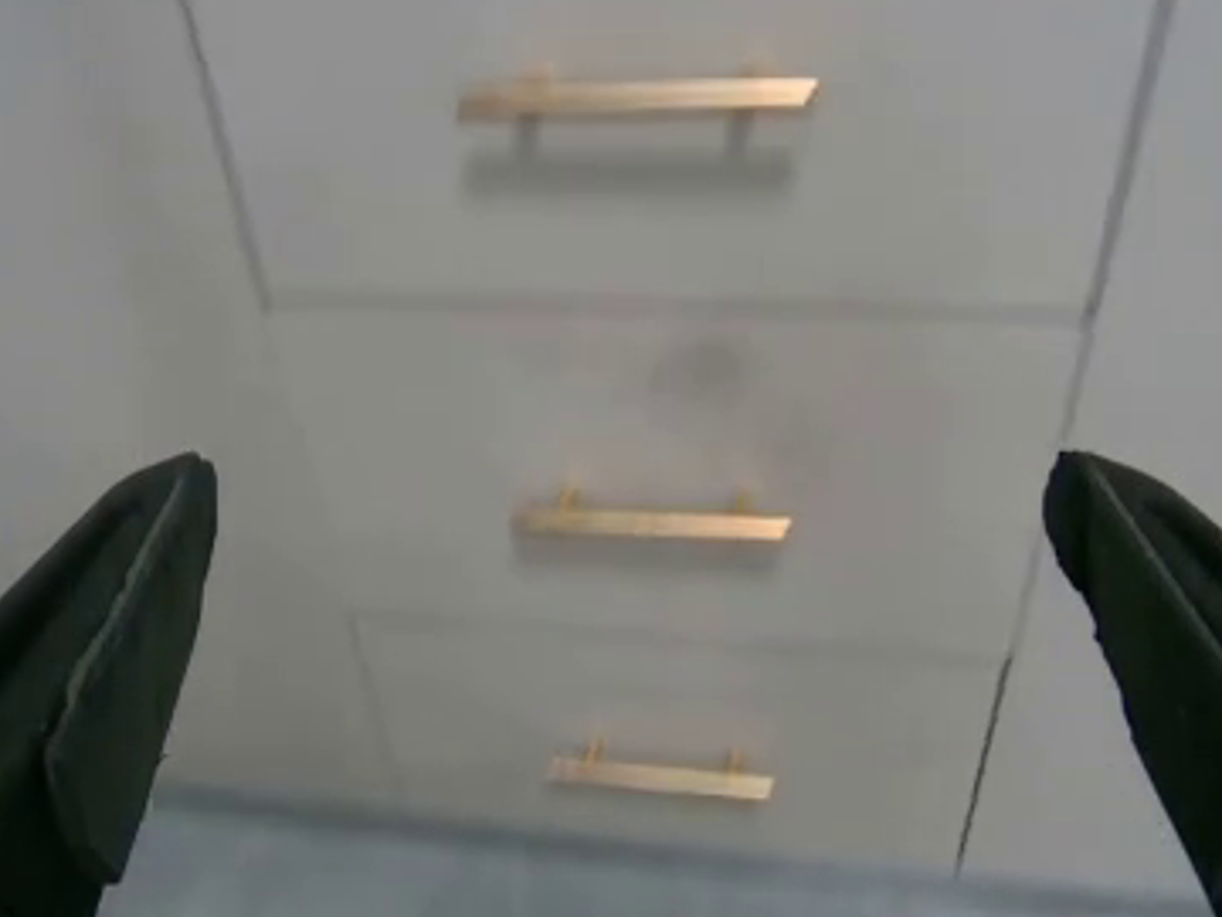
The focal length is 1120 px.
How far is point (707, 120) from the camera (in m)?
0.499
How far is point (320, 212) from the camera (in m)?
0.556
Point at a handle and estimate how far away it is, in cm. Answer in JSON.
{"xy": [585, 769], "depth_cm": 81.8}
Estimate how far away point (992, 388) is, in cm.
56.3
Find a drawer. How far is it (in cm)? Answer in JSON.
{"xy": [955, 5], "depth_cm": 45.1}
